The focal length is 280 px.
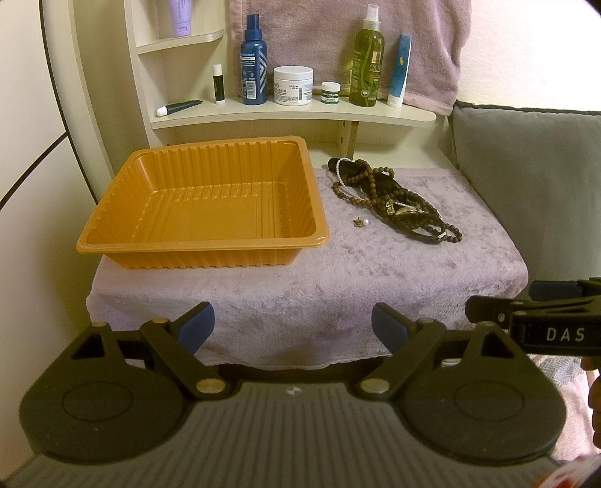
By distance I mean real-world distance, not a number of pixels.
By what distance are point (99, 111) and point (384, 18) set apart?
0.57m

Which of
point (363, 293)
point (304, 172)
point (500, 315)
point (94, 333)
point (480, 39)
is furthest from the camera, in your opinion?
point (480, 39)

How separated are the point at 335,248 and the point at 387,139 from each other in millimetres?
330

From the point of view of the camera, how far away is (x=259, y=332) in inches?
12.40

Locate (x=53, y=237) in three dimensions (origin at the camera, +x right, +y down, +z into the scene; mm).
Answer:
(-451, -6, 390)

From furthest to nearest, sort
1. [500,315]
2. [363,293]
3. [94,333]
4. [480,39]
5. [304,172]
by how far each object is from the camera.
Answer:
[480,39] > [304,172] > [363,293] > [500,315] > [94,333]

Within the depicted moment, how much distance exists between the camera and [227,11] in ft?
1.12

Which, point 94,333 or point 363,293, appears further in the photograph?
point 363,293

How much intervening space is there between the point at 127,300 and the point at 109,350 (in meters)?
0.27

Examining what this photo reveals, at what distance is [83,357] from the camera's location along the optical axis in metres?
0.07

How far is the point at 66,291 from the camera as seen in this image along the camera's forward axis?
1.397 feet

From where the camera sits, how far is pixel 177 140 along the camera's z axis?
51.3 cm

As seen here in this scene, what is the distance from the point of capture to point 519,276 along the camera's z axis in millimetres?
311

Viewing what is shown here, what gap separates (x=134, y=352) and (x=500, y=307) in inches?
5.83

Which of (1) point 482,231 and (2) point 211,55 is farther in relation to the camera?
(2) point 211,55

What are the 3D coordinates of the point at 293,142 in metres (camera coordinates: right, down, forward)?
(0.003, -0.141, 0.387)

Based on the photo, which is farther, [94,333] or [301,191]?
[301,191]

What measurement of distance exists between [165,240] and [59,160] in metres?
0.33

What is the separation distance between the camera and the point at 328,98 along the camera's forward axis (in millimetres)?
421

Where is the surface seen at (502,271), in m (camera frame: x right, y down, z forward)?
(0.296, 0.045, 0.310)

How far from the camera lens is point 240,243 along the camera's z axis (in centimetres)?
26.2

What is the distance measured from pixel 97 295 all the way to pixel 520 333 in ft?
1.31

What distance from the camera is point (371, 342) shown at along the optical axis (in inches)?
13.33
